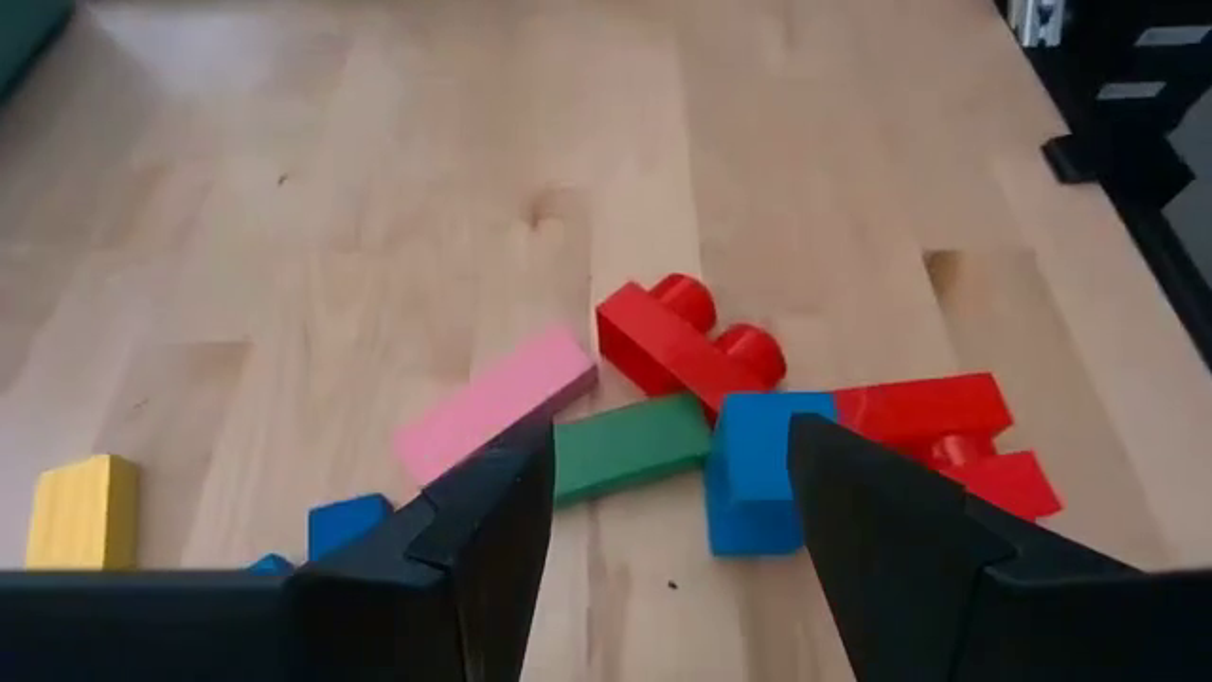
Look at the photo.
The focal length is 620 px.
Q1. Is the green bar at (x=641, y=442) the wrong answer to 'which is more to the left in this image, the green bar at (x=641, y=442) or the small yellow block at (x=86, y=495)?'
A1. yes

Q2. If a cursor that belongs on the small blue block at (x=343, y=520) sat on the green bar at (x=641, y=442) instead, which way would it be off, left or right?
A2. right

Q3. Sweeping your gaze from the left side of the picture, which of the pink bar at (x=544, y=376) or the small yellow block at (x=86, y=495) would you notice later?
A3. the pink bar

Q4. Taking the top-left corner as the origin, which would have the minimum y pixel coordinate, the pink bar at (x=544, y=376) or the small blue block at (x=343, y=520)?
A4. the pink bar

